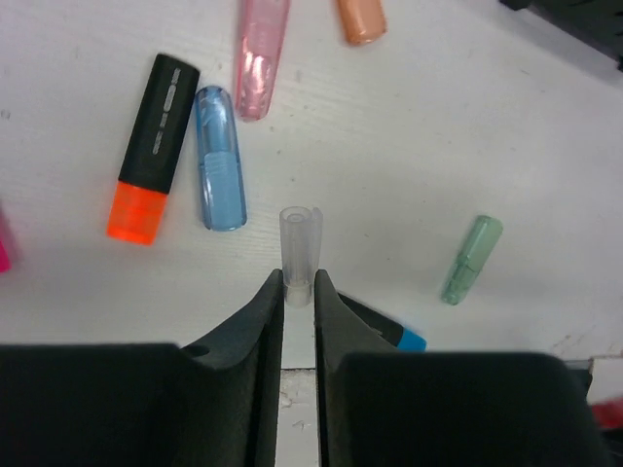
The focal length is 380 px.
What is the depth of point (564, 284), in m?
0.415
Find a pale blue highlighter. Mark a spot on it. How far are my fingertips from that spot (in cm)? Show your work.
Where the fingertips would meet: pixel (296, 299), depth ~ 14.8 cm
Pale blue highlighter: pixel (224, 206), depth ~ 23.0 cm
Forward = object depth - fingertip depth = 23.0 - 14.8 = 8.2 cm
Right of the fingertips ~ -4.8 cm
Down from the fingertips ~ -4.2 cm
Straight-line distance = sqrt(forward**2 + right**2 + down**2) = sqrt(8.2**2 + (-4.8)**2 + (-4.2)**2) = 10.4 cm
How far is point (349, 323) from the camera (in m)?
0.094
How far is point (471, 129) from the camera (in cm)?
31.0
